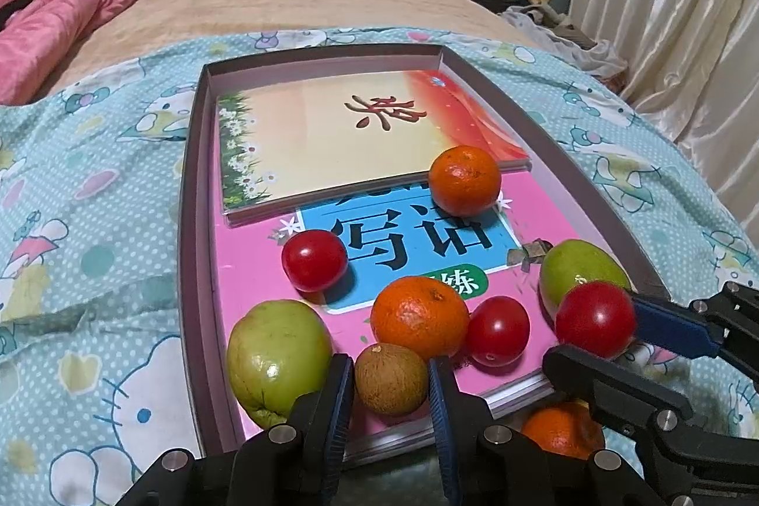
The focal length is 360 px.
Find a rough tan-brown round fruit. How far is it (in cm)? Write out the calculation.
Location: (390, 373)
Opposite edges: (391, 344), (391, 416)
Size in the image = 416 - 344 = 72 px
Real size ≈ 2.4 cm
Depth = focal length × real size / size in the image = 360 × 2.4 / 72 = 12.0 cm
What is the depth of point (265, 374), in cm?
10.4
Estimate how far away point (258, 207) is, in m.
0.179
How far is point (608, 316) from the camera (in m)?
0.107
